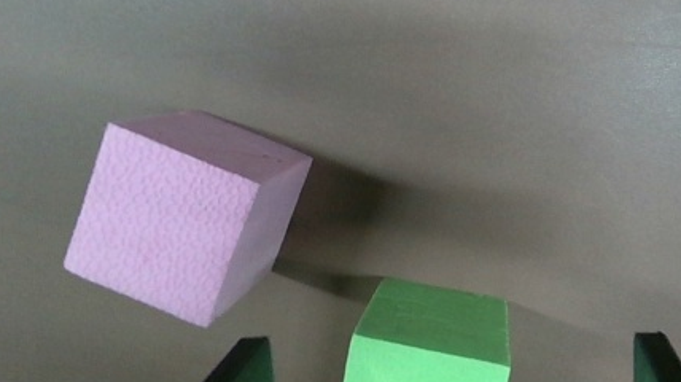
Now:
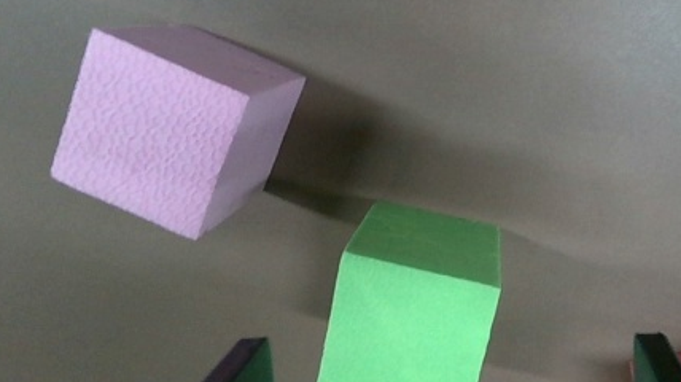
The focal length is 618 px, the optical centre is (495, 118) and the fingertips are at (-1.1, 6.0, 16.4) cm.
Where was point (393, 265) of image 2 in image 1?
[403, 346]
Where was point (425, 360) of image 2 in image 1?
out of view
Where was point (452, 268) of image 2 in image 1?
[461, 347]
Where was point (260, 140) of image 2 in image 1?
[269, 224]
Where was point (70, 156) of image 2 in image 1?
[84, 248]
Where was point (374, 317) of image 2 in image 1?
out of view
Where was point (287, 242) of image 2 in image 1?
[296, 324]
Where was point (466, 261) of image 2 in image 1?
[476, 339]
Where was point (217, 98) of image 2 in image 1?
[228, 187]
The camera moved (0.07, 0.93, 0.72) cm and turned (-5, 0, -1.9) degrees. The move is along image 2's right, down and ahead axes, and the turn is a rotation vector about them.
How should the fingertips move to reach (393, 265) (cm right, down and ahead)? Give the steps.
Same point in image 1: (403, 346)
Lens distortion: small, but the point shifts too little to triangulate reliably
Depth ≈ 22.9 cm
Right of the camera = (x - centre x) · depth / focal length = (393 - 495) · 22.9 / 618 = -3.8 cm
Down from the camera = (y - centre y) · depth / focal length = (265 - 118) · 22.9 / 618 = 5.4 cm
Offset = (right, down, depth) - fingertips = (-3.8, 5.4, 22.9) - (-1.1, 6.0, 16.4) = (-2.7, -0.6, 6.5) cm
Would closing now pinch that exact spot? no
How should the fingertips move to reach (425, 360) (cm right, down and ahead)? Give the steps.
Same point in image 1: out of view, so can't triangulate
Depth ≈ 23.5 cm
Right of the camera = (x - centre x) · depth / focal length = (425 - 495) · 23.5 / 618 = -2.7 cm
Down from the camera = (y - centre y) · depth / focal length = (360 - 118) · 23.5 / 618 = 9.2 cm
Offset = (right, down, depth) - fingertips = (-2.7, 9.2, 23.5) - (-1.1, 6.0, 16.4) = (-1.6, 3.2, 7.1) cm
Would closing now pinch that exact spot? no
